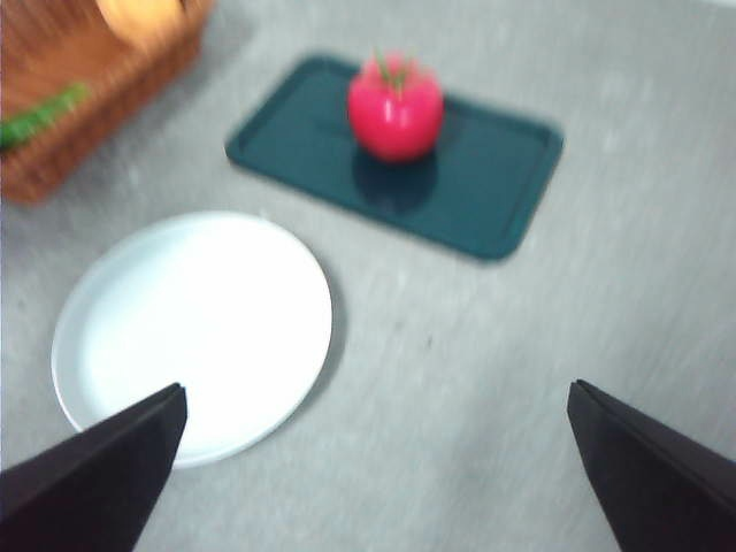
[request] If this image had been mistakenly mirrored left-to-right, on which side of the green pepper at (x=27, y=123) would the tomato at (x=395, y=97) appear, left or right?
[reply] left
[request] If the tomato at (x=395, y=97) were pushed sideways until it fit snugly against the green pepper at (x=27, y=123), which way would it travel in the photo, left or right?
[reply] left
